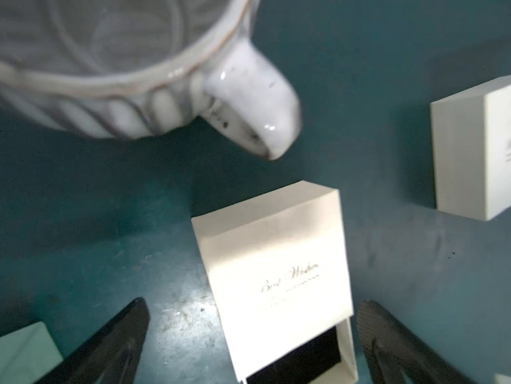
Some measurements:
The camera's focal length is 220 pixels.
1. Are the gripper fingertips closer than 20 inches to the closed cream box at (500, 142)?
yes
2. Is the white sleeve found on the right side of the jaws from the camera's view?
yes
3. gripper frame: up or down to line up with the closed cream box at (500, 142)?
up
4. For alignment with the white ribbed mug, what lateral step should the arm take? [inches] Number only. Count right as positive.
-1.2
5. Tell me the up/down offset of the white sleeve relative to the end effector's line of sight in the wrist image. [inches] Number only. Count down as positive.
-0.2
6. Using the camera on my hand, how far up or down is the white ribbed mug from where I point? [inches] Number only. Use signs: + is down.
-3.4
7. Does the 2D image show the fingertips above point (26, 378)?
yes
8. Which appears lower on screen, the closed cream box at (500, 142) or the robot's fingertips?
the robot's fingertips
